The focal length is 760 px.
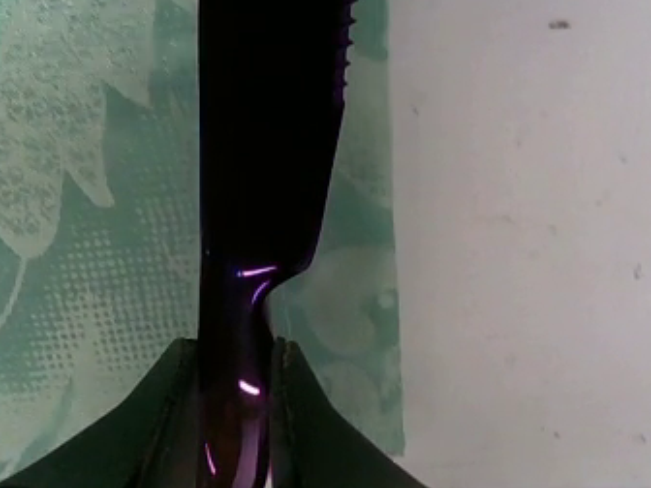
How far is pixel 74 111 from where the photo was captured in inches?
6.19

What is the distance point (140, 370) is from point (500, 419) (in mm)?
107

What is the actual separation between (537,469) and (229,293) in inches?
5.88

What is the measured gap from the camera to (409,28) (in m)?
0.16

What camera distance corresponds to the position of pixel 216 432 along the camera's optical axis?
147 mm

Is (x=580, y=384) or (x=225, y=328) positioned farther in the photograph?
(x=580, y=384)

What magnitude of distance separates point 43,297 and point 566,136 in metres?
0.13

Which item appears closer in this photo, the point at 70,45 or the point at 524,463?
the point at 70,45

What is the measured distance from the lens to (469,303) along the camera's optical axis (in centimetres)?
20.1

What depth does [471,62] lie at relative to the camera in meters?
0.17

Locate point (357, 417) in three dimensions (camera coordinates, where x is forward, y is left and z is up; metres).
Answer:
(0.216, -0.009, -0.049)

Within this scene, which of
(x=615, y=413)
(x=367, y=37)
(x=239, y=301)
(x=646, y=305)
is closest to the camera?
(x=239, y=301)

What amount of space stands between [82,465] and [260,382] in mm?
67

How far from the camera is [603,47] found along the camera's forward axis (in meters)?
0.17

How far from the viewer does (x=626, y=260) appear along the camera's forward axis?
201 mm

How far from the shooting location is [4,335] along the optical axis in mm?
185

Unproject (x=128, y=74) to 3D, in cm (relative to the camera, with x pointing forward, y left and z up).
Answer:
(15.5, 4.1, 3.5)

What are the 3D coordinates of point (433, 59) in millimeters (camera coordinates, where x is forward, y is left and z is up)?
(164, -22, 39)

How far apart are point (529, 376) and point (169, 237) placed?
0.363 feet

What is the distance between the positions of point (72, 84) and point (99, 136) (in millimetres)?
13

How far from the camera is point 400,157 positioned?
175mm

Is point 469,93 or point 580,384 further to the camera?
point 580,384

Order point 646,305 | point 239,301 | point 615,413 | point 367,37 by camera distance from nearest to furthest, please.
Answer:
point 239,301
point 367,37
point 646,305
point 615,413
